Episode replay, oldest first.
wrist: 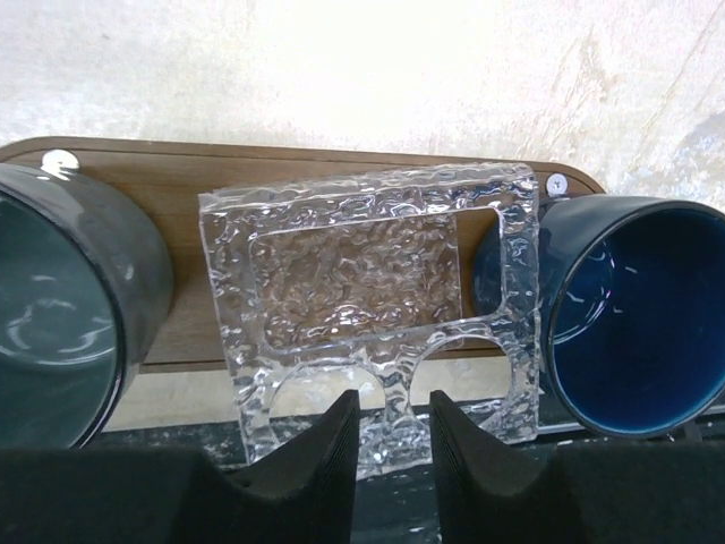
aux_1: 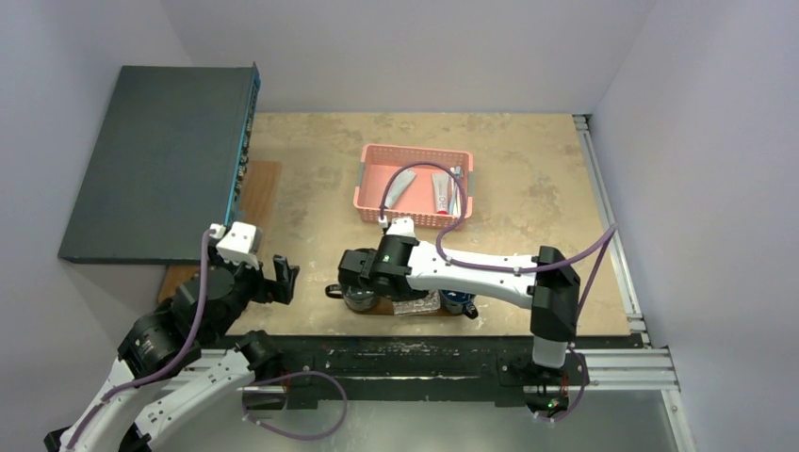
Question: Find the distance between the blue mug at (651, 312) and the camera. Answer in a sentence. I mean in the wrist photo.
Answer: That's 0.213 meters.

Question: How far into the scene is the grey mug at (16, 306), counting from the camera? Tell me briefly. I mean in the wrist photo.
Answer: Estimated at 0.203 meters.

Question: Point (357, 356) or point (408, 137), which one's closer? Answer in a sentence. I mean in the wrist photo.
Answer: It's point (357, 356).

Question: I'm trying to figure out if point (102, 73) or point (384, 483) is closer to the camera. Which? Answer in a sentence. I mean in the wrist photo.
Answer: It's point (102, 73).

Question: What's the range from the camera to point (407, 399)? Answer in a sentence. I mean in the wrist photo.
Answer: I'd estimate 0.160 meters.

